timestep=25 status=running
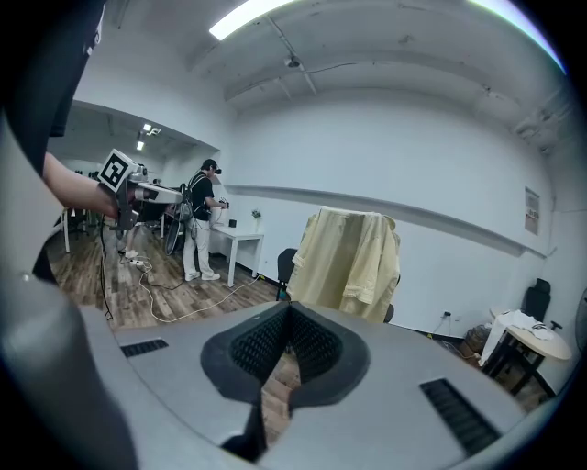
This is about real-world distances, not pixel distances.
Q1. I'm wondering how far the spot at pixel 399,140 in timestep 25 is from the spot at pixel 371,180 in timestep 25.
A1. Estimated: 0.62 m.

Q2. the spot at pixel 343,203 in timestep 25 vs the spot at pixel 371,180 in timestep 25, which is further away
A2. I think the spot at pixel 343,203 in timestep 25.

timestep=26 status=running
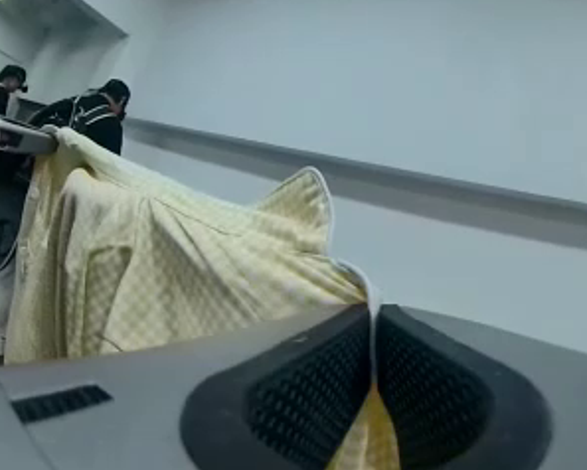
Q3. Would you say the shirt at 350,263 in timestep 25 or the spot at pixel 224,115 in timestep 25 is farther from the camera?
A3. The spot at pixel 224,115 in timestep 25, I'd say.

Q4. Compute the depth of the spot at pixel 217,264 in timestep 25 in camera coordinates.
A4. It's 2.32 m away.

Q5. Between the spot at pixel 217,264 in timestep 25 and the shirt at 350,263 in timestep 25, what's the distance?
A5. About 2.47 m, straight-line.

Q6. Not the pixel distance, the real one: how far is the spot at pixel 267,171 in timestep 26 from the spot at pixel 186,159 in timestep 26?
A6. Straight line: 0.65 m.

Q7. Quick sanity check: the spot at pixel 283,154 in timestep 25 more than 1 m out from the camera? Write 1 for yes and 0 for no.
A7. 1

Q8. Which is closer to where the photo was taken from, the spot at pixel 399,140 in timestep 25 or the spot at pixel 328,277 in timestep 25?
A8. Pretty sure it's the spot at pixel 328,277 in timestep 25.

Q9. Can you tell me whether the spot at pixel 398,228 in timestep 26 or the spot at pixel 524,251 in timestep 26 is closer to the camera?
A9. The spot at pixel 524,251 in timestep 26 sits closer.

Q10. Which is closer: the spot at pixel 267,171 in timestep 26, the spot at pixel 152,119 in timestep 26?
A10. The spot at pixel 267,171 in timestep 26 is the nearer one.

